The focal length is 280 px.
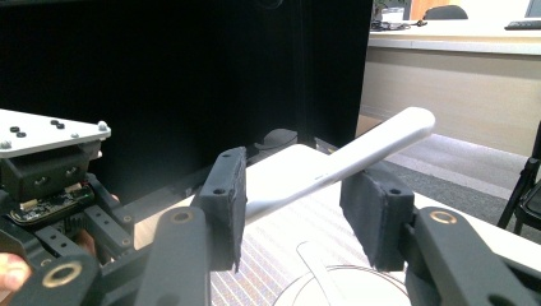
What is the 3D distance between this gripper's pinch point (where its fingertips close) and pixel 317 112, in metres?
1.587

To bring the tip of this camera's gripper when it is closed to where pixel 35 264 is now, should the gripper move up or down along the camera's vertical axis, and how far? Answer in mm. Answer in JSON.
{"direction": "down", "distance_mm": 57}

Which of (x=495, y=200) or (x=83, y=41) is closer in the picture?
(x=83, y=41)

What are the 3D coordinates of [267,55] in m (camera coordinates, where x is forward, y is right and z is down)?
(1.569, -0.014, -0.547)

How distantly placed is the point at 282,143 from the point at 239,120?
0.374 m

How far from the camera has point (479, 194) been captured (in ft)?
4.591

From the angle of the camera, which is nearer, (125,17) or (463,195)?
(125,17)

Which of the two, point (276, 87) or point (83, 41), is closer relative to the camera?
point (83, 41)

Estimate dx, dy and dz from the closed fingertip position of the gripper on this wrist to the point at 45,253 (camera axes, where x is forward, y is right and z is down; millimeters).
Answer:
(51, -142, 54)

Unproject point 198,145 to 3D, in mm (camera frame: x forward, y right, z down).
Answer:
(1483, -382, -32)

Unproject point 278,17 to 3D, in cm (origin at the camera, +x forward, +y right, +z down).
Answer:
(152.8, 5.0, -74.6)

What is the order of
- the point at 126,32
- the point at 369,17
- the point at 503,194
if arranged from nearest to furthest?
the point at 126,32 → the point at 369,17 → the point at 503,194

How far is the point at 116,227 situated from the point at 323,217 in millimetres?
329

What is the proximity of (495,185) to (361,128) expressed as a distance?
87.4 cm

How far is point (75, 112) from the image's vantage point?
1045 mm

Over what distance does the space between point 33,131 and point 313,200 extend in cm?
40.4

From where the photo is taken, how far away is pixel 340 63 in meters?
1.388

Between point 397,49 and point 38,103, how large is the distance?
1619 millimetres

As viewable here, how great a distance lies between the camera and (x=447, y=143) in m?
1.852

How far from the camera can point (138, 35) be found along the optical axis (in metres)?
1.090

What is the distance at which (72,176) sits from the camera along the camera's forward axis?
192 mm

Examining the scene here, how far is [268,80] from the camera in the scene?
1.639 m

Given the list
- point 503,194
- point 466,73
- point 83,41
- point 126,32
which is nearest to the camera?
point 83,41

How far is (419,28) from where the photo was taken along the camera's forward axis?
5.075 feet

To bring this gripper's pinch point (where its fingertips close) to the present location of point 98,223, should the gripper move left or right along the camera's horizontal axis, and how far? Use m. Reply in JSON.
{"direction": "left", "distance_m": 0.128}

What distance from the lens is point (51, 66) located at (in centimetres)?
94.5

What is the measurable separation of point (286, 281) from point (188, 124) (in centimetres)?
116.1
